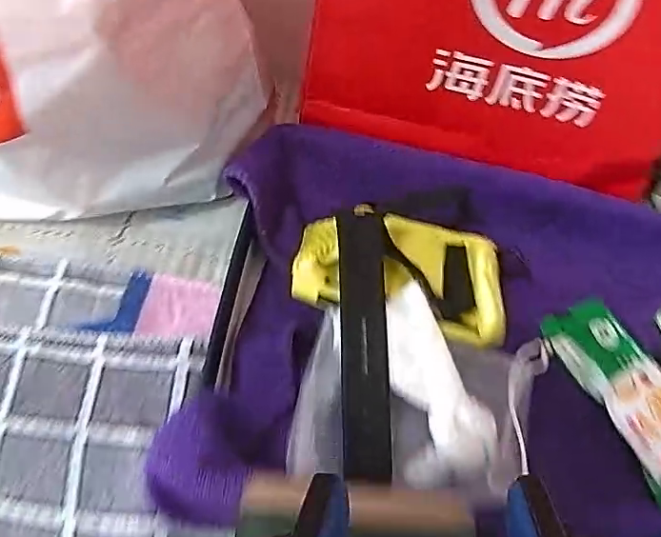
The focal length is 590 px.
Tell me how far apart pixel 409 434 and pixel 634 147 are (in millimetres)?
221

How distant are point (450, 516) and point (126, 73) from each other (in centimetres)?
21.2

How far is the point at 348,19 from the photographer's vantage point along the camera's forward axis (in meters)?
0.281

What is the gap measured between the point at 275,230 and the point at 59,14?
0.155m

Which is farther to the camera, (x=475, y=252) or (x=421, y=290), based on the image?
(x=475, y=252)

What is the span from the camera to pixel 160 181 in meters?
0.291

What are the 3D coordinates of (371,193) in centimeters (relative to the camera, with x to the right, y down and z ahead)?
(2.2, -4.2, 32.6)

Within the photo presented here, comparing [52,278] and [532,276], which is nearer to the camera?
[52,278]

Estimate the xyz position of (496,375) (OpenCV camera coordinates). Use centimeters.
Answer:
(7.6, 4.9, 25.9)

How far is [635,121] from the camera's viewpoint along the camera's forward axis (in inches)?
11.81

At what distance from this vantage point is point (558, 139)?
0.316 metres

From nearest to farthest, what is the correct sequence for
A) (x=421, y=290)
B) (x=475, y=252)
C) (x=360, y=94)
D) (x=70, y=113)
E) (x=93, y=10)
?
(x=93, y=10) < (x=70, y=113) < (x=421, y=290) < (x=475, y=252) < (x=360, y=94)

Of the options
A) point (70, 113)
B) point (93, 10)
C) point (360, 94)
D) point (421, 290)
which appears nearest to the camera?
point (93, 10)

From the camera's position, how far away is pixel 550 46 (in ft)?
0.896

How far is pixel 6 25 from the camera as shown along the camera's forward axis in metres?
0.185

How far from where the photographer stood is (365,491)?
0.179 m

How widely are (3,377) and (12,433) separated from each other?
0.098 ft

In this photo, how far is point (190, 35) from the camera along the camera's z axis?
0.250 metres

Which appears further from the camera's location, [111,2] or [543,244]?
[543,244]

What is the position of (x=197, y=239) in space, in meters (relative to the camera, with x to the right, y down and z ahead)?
(-0.072, -0.017, 0.313)

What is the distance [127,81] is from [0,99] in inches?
2.23

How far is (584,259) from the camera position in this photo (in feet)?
1.099

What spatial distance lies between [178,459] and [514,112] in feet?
0.809
